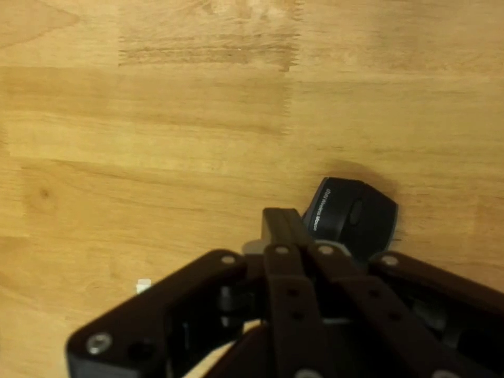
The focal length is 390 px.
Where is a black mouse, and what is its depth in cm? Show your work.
Position in the image: (350, 216)
Edge pixels: (314, 197), (391, 238)
Apparent span = sqrt((391 - 314)^2 + (238 - 197)^2) = 87 px
Actual span: about 5.7 cm
Depth = focal length * actual span / apparent span = 390 * 5.7 / 87 = 25.6 cm
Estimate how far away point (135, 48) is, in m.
0.295
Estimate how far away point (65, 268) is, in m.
0.362
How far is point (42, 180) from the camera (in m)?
0.345
